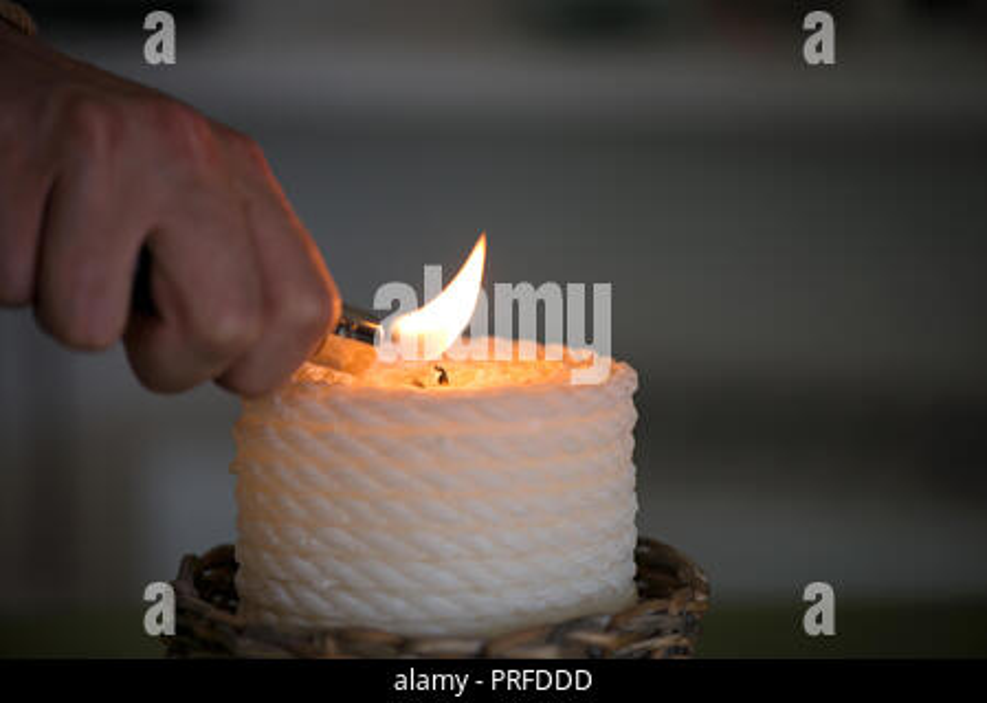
Physically, the white candle located at (436, 499) is about 0.105 meters in length.
Going by longest dimension, the larger of the wicker basket located at (559, 640) and the burning flame located at (445, 310) is the wicker basket.
